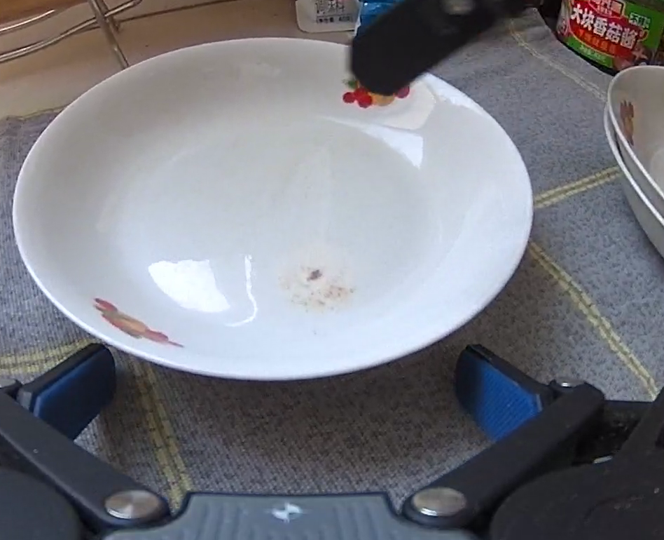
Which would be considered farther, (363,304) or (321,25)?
(321,25)

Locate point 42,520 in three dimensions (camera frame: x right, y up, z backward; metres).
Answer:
(-0.036, -0.033, -0.054)

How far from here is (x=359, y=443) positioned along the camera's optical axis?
14.4 centimetres

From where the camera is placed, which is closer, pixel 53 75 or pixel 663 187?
pixel 663 187

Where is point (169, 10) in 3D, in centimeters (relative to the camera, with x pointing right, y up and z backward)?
(-12.4, 19.9, -35.2)

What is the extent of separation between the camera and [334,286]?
0.579 feet

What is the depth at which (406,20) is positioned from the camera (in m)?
0.114

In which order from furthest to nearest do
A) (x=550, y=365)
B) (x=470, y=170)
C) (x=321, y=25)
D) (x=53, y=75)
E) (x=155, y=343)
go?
1. (x=321, y=25)
2. (x=53, y=75)
3. (x=470, y=170)
4. (x=550, y=365)
5. (x=155, y=343)

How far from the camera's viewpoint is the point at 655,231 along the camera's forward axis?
0.177 m

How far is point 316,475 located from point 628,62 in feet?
1.143

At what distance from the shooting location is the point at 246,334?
0.160m

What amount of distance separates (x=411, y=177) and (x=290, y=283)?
7.0 centimetres

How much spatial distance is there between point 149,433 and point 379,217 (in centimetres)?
11.4

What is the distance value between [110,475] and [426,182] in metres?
0.166

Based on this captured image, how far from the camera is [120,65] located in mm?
261

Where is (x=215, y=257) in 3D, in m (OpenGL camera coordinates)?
(-0.042, 0.004, -0.183)

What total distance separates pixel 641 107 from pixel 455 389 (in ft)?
0.653

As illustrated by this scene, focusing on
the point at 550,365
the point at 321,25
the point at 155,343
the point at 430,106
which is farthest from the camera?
the point at 321,25

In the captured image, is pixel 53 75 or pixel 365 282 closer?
pixel 365 282

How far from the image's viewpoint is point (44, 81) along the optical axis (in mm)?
269

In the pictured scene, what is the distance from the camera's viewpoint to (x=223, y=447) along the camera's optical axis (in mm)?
140

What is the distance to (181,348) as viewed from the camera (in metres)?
0.137

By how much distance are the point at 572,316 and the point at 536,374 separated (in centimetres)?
3.2
